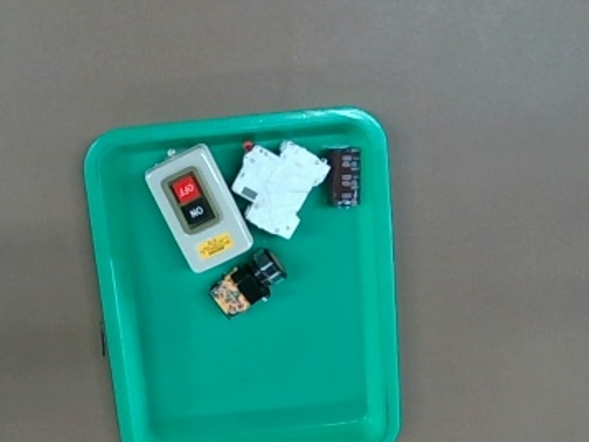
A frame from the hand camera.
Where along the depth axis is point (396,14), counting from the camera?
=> 57.4 cm
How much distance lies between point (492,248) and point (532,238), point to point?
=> 3.8 cm
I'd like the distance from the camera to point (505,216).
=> 61.9 cm
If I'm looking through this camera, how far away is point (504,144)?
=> 60.6 cm
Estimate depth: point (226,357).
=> 60.8 cm
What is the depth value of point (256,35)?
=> 56.2 cm
